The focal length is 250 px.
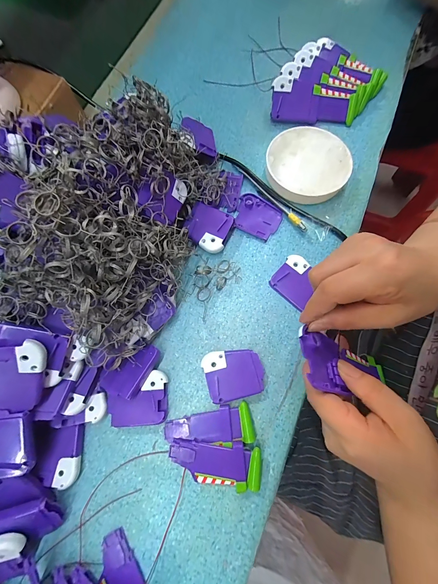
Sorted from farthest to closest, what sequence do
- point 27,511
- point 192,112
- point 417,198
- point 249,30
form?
1. point 417,198
2. point 249,30
3. point 192,112
4. point 27,511

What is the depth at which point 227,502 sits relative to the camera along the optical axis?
0.25m

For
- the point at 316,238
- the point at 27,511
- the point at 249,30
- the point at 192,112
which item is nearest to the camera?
the point at 27,511

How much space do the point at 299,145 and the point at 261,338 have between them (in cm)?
26.0

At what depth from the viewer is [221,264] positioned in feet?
1.05

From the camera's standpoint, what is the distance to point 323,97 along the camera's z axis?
1.168ft

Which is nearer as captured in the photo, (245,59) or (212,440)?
(212,440)

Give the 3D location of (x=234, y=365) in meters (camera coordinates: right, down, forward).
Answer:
(0.016, 0.080, 0.275)

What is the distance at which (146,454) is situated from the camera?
26.3 centimetres

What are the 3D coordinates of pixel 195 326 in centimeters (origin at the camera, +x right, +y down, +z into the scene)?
(-2.8, 4.0, 30.0)

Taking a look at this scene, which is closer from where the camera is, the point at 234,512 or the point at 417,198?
the point at 234,512

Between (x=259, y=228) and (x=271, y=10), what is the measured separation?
1.405 ft

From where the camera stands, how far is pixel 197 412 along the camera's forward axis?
0.894 ft

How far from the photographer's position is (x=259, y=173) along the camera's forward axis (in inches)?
13.76

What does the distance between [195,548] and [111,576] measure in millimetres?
80

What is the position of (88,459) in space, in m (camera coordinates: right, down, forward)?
(-0.135, 0.173, 0.264)

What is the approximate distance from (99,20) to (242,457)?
2.970ft

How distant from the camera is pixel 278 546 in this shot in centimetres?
53.3

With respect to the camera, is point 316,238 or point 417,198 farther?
point 417,198

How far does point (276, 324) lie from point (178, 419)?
0.15 m

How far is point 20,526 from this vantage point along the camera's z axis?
225 millimetres

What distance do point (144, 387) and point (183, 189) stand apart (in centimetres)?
22.6

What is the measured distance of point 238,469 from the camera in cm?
24.6
